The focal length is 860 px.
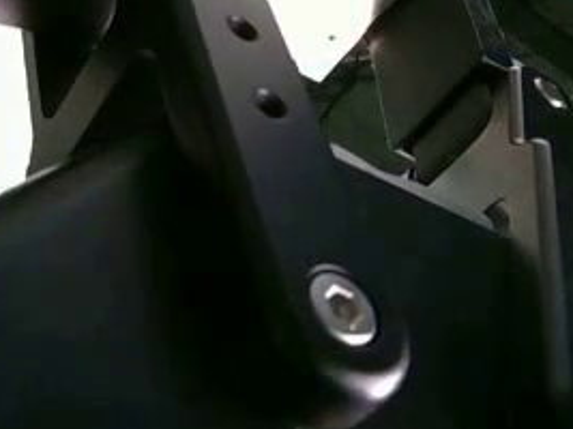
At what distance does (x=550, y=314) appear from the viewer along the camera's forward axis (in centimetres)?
8.9

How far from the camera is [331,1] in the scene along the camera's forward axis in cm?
16.0

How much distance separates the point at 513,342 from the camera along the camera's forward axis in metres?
0.091

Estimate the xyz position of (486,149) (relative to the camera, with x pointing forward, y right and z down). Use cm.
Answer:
(12.2, 2.8, -0.9)

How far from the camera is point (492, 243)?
103 millimetres

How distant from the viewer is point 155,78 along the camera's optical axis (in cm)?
9.1

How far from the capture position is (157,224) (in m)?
0.078

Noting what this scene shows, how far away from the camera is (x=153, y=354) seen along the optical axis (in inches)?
2.70

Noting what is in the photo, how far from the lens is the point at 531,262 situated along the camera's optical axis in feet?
0.318

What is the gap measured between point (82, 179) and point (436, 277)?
0.129ft

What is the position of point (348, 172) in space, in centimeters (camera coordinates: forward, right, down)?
(9.7, 0.7, -0.5)

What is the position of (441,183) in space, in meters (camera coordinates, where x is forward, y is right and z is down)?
(0.129, 0.023, -0.005)

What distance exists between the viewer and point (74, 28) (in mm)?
111

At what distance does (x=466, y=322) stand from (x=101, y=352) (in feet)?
0.135

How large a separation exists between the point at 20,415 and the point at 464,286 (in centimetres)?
5.2

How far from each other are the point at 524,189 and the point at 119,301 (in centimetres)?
5.7
